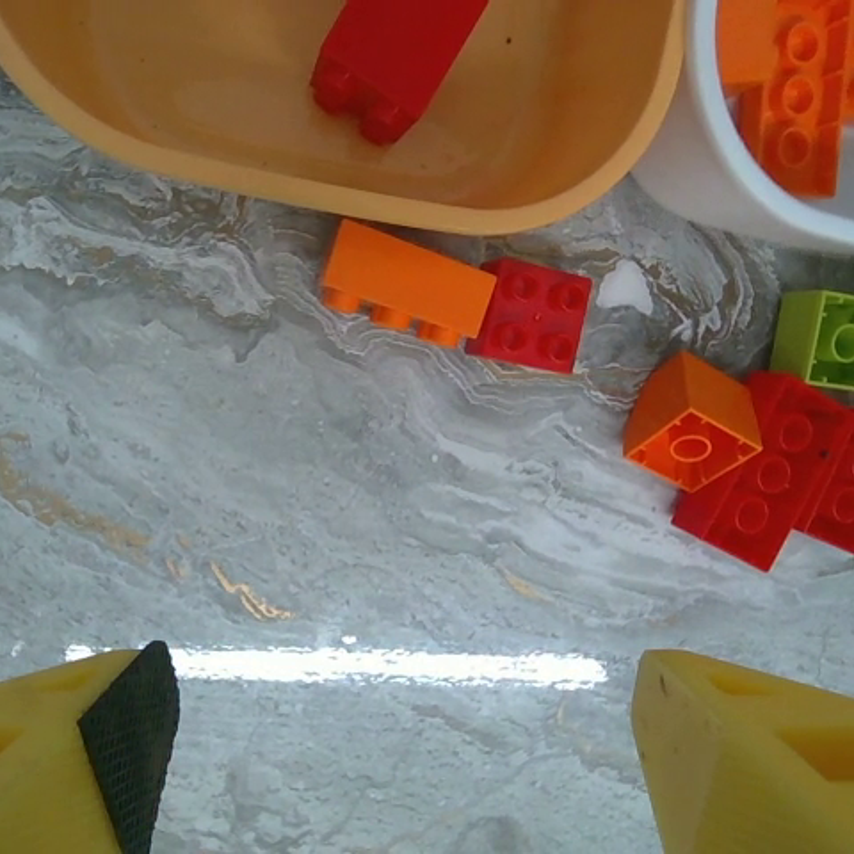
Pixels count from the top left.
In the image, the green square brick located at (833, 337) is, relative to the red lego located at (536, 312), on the right.
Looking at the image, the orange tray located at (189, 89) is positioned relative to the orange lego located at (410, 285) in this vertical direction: up.
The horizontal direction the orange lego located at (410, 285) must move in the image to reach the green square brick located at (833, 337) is right.
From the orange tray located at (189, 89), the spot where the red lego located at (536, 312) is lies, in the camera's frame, 105 mm to the right, 64 mm down and 15 mm forward.
